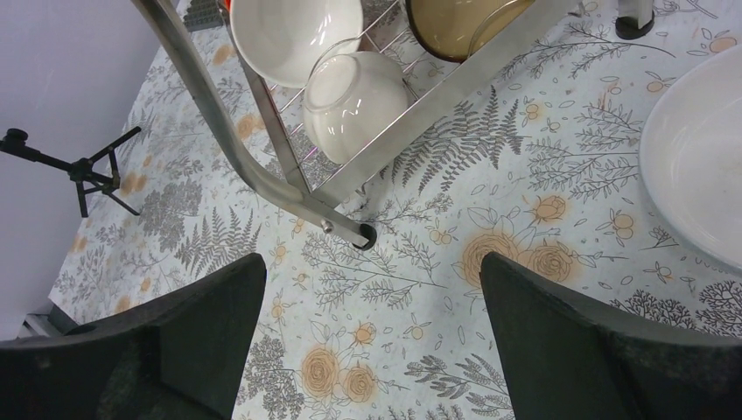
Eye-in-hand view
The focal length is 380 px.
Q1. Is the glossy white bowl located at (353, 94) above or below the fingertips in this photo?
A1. Above.

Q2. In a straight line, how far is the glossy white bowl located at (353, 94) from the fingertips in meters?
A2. 0.168m.

